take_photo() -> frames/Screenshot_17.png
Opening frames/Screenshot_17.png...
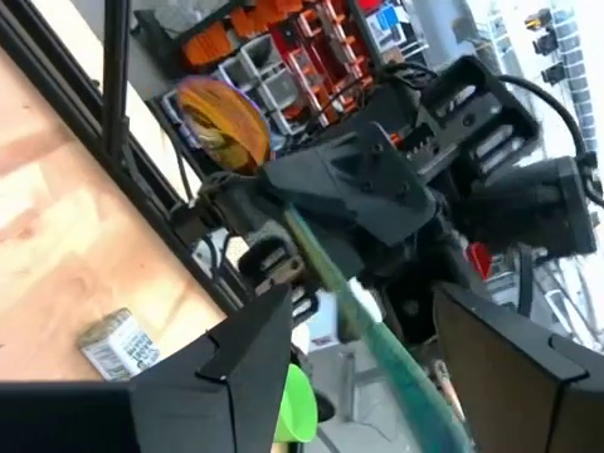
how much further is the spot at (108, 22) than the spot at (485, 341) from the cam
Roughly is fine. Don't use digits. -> thirty-seven centimetres
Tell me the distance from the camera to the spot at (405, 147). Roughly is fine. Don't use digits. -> twenty centimetres
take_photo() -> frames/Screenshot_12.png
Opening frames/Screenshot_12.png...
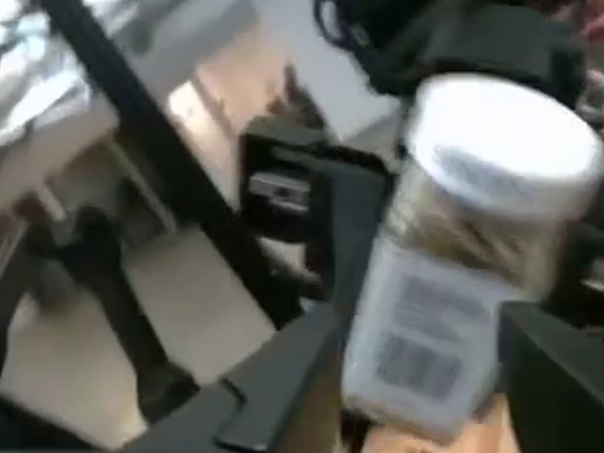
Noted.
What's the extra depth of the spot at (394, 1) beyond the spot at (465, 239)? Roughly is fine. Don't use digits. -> fourteen centimetres
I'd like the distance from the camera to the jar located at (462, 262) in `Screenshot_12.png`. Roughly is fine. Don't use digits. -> fifteen centimetres
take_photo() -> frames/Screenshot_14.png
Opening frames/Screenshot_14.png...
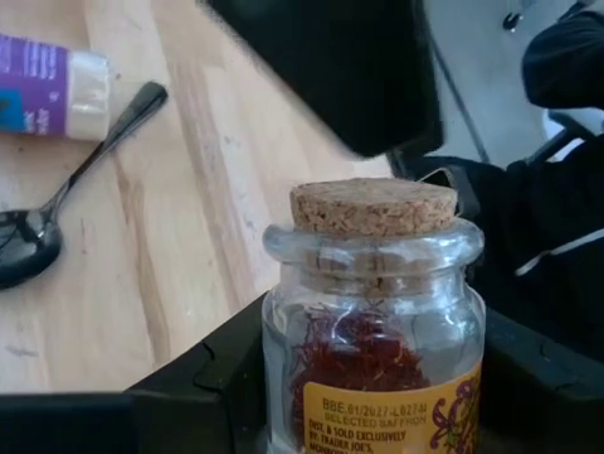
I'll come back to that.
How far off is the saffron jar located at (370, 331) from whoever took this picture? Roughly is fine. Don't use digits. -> six centimetres
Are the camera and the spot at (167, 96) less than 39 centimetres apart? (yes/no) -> yes
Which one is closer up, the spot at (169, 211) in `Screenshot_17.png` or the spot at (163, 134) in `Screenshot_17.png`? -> the spot at (169, 211) in `Screenshot_17.png`
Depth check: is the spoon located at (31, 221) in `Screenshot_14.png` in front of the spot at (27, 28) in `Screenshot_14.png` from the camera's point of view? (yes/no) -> yes
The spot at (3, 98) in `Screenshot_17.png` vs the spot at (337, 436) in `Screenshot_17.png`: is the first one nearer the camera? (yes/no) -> yes
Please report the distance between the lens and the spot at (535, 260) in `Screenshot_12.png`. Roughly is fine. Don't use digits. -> fifteen centimetres
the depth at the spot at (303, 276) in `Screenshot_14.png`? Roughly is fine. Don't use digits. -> seven centimetres
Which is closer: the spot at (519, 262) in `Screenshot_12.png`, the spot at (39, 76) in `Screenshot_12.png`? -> the spot at (519, 262) in `Screenshot_12.png`
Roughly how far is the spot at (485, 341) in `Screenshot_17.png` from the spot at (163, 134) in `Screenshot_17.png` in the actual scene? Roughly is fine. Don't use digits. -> sixty-nine centimetres
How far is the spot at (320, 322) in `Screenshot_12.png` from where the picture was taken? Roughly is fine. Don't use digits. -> ten centimetres
